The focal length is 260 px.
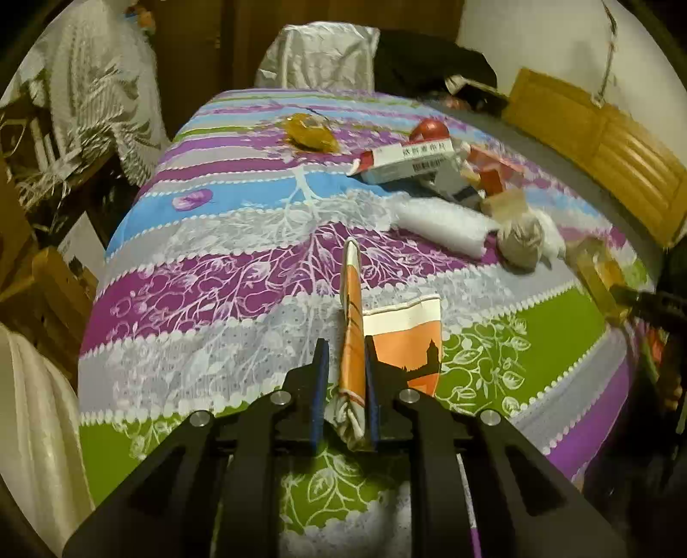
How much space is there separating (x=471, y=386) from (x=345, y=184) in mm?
223

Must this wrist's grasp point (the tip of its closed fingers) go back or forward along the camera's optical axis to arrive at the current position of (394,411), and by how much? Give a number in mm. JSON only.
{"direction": "back", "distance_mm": 57}

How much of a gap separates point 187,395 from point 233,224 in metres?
0.137

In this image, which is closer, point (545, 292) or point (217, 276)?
point (217, 276)

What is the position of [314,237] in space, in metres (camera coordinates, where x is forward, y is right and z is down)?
(0.190, -0.023, -0.035)

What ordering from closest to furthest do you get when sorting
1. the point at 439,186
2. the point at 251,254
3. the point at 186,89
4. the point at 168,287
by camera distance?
the point at 168,287 < the point at 251,254 < the point at 439,186 < the point at 186,89

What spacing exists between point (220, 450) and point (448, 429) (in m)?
0.066

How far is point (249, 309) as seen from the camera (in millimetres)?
137

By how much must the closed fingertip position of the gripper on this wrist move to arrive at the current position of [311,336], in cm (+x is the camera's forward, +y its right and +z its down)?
(0.0, -1.7, -0.9)

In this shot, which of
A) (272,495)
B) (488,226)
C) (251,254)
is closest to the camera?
(272,495)

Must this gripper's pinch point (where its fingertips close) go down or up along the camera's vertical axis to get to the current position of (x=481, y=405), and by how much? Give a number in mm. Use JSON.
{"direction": "down", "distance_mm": 24}

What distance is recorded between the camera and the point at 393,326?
129 mm

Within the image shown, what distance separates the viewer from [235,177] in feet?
0.819

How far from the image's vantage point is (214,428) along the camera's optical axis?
63 millimetres

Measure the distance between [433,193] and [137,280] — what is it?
290 mm

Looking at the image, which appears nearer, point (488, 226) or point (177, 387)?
point (177, 387)

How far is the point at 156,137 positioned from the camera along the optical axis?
1033 millimetres

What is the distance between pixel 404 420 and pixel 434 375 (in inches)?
1.58

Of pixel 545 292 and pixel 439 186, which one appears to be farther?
pixel 439 186

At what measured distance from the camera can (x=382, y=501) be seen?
7.6cm

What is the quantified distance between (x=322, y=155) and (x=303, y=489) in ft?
1.136

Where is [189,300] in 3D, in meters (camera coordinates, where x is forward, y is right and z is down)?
(0.134, -0.091, 0.009)

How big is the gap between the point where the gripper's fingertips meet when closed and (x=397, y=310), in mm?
35

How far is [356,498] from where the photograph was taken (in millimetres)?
75

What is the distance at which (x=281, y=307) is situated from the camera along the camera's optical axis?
0.141 metres

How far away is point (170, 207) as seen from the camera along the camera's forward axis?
0.653 feet

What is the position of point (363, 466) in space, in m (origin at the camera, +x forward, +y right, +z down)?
(0.086, 0.007, 0.071)
